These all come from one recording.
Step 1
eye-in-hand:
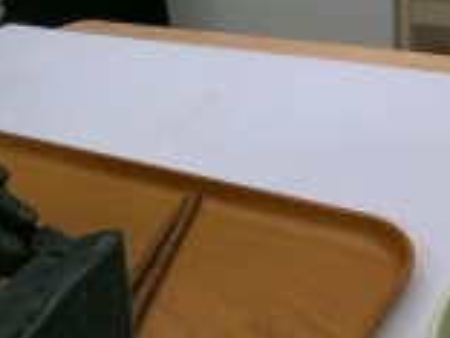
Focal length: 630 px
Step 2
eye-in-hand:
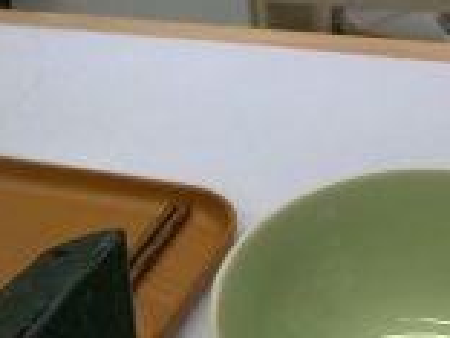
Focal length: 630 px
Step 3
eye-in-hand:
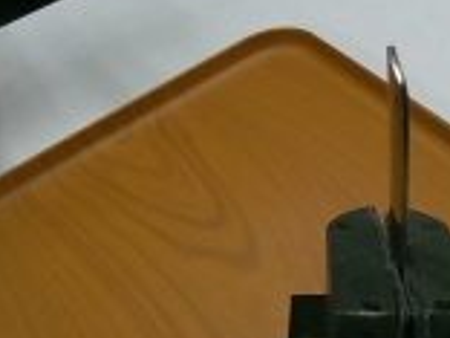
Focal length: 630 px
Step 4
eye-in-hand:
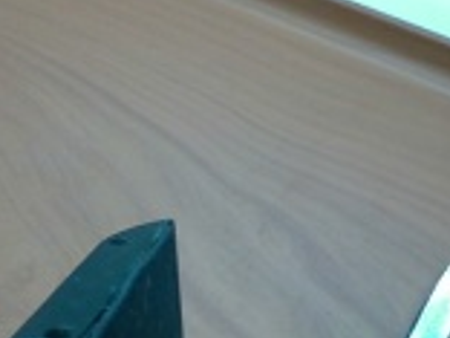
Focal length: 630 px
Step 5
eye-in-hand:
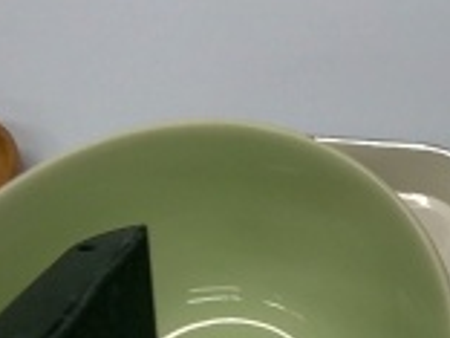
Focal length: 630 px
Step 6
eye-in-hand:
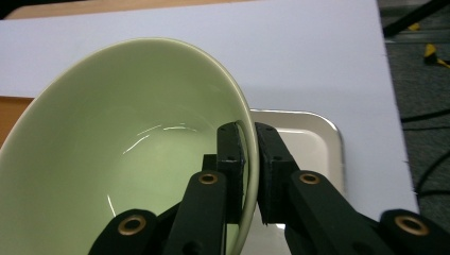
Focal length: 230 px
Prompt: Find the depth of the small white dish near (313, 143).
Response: roughly 202 mm

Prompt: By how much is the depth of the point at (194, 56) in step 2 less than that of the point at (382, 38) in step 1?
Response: 1041 mm

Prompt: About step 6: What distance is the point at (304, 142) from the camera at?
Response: roughly 204 mm

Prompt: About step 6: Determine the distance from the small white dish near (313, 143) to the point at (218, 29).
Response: roughly 217 mm

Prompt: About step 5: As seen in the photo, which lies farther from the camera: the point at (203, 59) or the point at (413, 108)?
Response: the point at (203, 59)

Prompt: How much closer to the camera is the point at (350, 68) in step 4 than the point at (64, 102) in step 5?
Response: 77 mm

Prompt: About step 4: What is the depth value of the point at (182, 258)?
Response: roughly 181 mm

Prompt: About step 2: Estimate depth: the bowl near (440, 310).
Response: roughly 206 mm

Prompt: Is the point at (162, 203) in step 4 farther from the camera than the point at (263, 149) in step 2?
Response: no

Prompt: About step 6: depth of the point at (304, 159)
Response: roughly 196 mm

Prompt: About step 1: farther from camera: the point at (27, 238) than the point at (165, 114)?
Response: no

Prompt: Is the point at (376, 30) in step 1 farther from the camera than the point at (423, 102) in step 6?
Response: yes

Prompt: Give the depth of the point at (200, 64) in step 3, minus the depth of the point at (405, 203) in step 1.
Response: 99 mm

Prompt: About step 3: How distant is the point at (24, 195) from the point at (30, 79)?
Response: roughly 129 mm

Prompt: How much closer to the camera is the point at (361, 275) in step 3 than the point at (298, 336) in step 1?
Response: 155 mm

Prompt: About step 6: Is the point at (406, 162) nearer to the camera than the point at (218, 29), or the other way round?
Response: the point at (406, 162)

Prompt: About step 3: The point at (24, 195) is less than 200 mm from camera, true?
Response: no

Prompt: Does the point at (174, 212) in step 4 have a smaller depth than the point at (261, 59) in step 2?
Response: yes

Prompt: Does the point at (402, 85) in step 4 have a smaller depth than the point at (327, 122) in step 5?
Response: yes

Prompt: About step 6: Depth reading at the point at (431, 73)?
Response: roughly 928 mm

